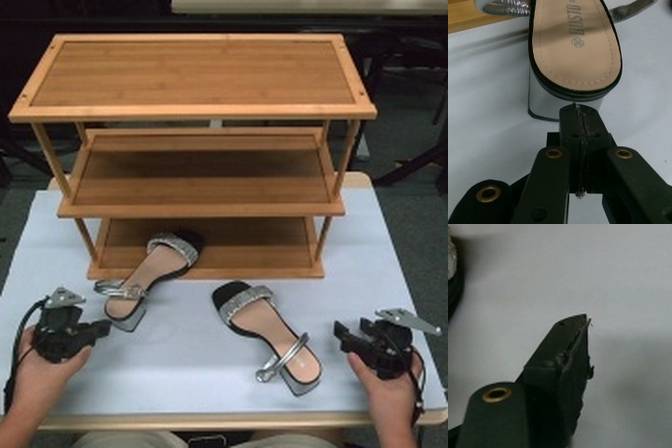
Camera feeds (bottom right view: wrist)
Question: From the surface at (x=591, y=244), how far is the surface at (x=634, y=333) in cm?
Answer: 7 centimetres

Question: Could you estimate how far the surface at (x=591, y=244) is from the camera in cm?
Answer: Its depth is about 17 centimetres.

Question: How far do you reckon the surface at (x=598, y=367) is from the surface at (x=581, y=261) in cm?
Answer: It comes to 7 centimetres.

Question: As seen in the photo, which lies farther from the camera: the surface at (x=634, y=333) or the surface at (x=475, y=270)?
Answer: The surface at (x=475, y=270), by depth.

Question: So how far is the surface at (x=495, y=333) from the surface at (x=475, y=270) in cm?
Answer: Around 6 centimetres, point to point.

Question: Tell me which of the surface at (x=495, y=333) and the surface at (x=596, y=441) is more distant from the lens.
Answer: The surface at (x=495, y=333), by depth.

